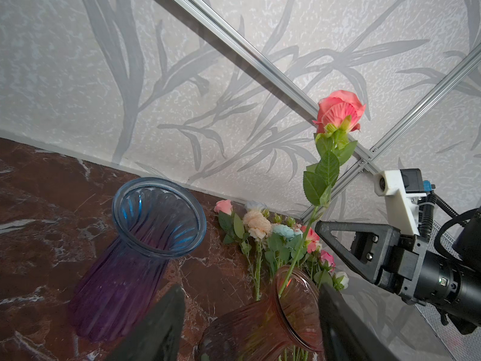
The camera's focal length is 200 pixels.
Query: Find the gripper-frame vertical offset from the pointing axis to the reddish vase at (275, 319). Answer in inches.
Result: 6.5 down
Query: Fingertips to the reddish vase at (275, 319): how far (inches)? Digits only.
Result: 7.4
